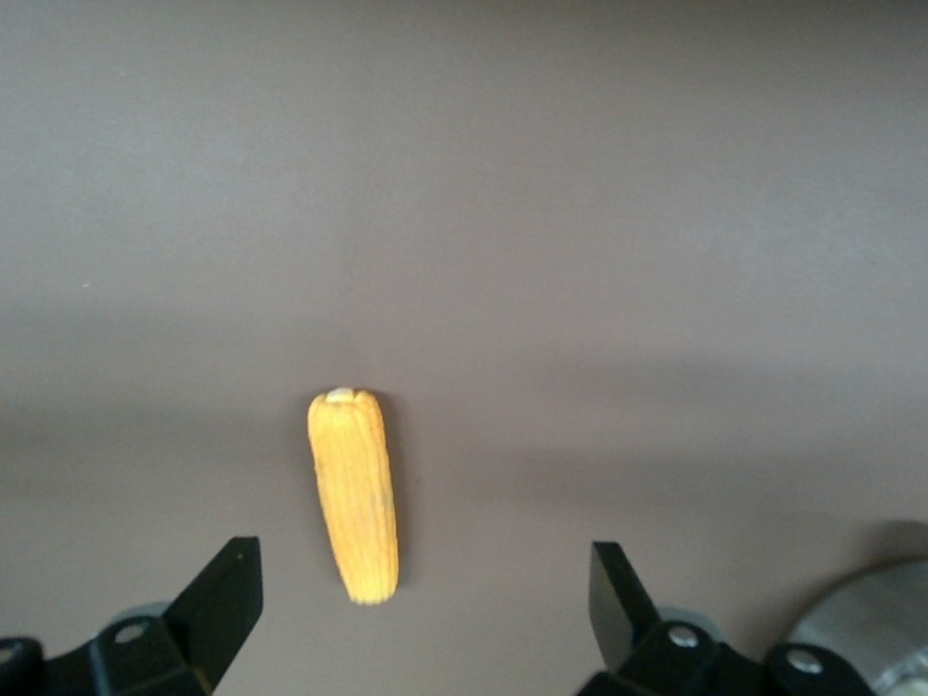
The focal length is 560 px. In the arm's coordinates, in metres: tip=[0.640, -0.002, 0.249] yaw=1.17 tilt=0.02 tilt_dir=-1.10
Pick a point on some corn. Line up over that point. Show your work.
Corn: at (342, 419)
Spot straight below the gripper: (453, 387)
Error right in the picture: about -0.071 m
Error up in the picture: about -0.012 m
Picture right, in the arm's axes = (cos(yaw), sin(yaw)) = (cos(1.17), sin(1.17)) = (0.390, 0.921)
Picture up, in the arm's axes = (-sin(yaw), cos(yaw)) = (-0.921, 0.390)
Move = error right * picture right + error up * picture up = -0.071 * (0.390, 0.921) + (-0.012) * (-0.921, 0.390) = (-0.017, -0.070) m
Goal = tip + move = (0.640, -0.002) + (-0.017, -0.070) = (0.623, -0.072) m
Distance to move = sqrt((-0.017)^2 + (-0.070)^2) = 0.072 m
Lined up before the move (within 0.02 m)? 0.072 >= 0.02, so no
